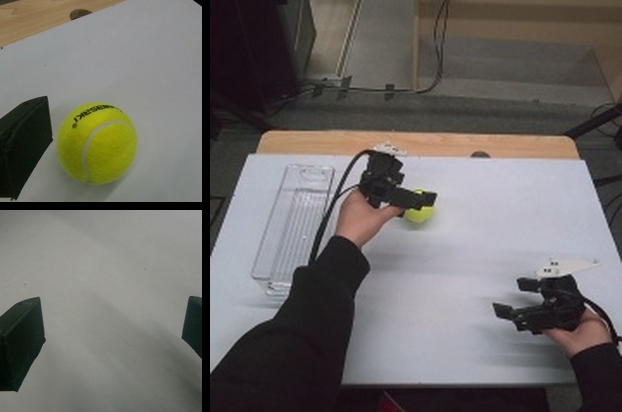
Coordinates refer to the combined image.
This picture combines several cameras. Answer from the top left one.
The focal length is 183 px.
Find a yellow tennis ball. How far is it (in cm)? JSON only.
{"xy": [97, 143], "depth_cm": 12.7}
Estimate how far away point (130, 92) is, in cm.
23.7
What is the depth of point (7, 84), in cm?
20.2
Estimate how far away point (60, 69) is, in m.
0.229
